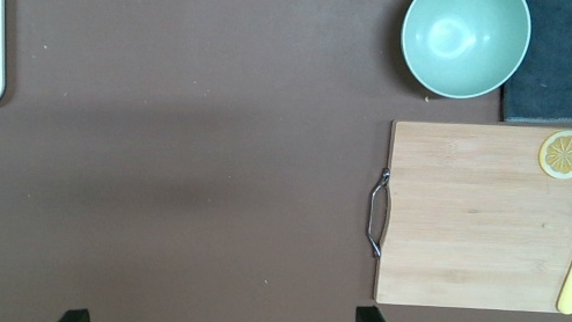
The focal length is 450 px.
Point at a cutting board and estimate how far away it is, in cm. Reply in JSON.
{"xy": [482, 229], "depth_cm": 55.3}
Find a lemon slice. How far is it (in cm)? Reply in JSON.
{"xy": [565, 154], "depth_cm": 52.8}
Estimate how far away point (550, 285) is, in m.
0.56
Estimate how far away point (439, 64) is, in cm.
51.0
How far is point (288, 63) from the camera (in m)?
0.53
